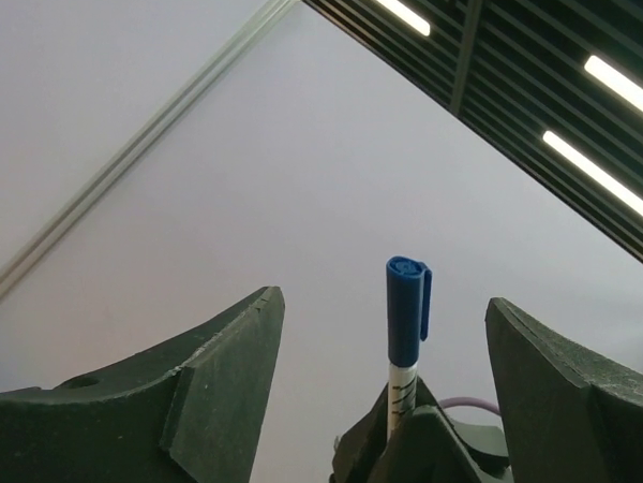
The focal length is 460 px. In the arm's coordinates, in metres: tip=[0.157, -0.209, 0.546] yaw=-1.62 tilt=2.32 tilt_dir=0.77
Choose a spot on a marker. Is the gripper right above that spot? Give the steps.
Marker: at (406, 271)
Going straight down, the gripper lands at: (383, 303)
Error right in the picture ≈ 0.000 m
Error up in the picture ≈ -0.010 m (measured parallel to the ground, though from here the point appears above the landing spot)
Picture right, in the arm's axes = (cos(yaw), sin(yaw)) = (cos(-1.62), sin(-1.62)) = (-0.049, -0.999)
Picture up, in the arm's axes = (-sin(yaw), cos(yaw)) = (0.999, -0.049)
Move = error right × picture right + error up × picture up = 0.000 × (-0.049, -0.999) + (-0.010) × (0.999, -0.049) = (-0.010, 0.000) m
New position = tip + move = (0.157, -0.209) + (-0.010, 0.000) = (0.147, -0.209) m
Length of the move = √((-0.010)² + 0.000²) = 0.010 m
Lined up (within 0.02 m)? 0.010 < 0.02, so yes
